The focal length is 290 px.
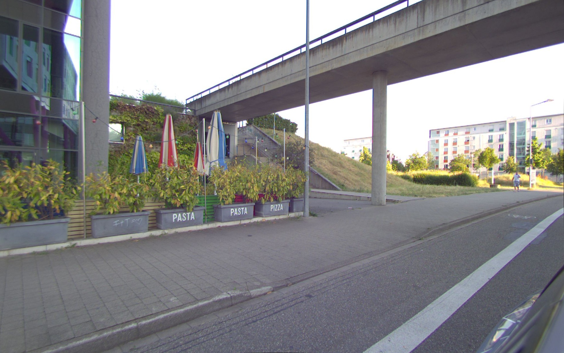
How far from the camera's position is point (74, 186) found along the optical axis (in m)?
5.23

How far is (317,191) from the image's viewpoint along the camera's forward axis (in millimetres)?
17181

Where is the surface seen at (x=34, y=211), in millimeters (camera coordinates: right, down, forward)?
(-4147, 631, 4970)

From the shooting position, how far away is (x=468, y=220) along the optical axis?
8.90m

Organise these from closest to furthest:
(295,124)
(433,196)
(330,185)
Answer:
(433,196) → (330,185) → (295,124)

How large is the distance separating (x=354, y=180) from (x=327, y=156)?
5.63 metres

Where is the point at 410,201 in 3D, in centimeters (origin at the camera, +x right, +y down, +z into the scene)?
(601, 124, 1327)

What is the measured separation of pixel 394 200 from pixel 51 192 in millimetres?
12749

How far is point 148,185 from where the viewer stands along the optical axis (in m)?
6.18

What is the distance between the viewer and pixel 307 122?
8920mm

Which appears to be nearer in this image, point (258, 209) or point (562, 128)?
point (258, 209)

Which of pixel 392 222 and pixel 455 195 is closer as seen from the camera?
pixel 392 222

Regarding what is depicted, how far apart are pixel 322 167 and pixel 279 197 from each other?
1528 cm

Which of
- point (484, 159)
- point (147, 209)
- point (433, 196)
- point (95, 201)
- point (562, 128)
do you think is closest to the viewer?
point (95, 201)

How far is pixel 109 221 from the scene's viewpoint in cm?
561

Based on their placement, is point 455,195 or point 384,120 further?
point 455,195

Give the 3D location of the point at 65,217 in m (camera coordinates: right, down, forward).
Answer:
(-4.01, 0.80, 5.49)

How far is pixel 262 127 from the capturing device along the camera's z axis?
28.0 metres

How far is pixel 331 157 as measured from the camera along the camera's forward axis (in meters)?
28.1

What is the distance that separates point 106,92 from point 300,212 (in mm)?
6271

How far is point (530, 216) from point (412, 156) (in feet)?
217

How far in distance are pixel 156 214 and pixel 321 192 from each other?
38.1 feet

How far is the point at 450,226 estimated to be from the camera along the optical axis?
7.83m
